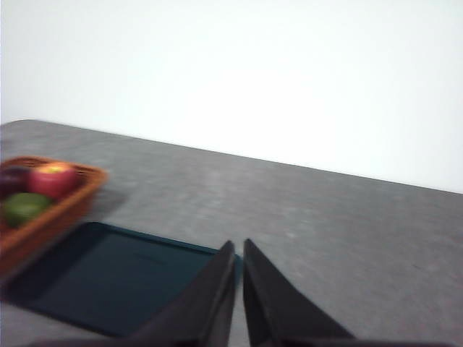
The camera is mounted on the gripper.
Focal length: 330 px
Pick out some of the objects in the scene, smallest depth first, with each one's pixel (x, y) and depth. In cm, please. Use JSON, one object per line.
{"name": "orange basket", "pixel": [16, 244], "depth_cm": 40.1}
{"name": "dark green tray", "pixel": [102, 278], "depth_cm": 42.0}
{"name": "red apple", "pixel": [54, 181], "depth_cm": 50.2}
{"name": "dark purple vegetable", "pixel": [14, 179], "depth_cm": 51.3}

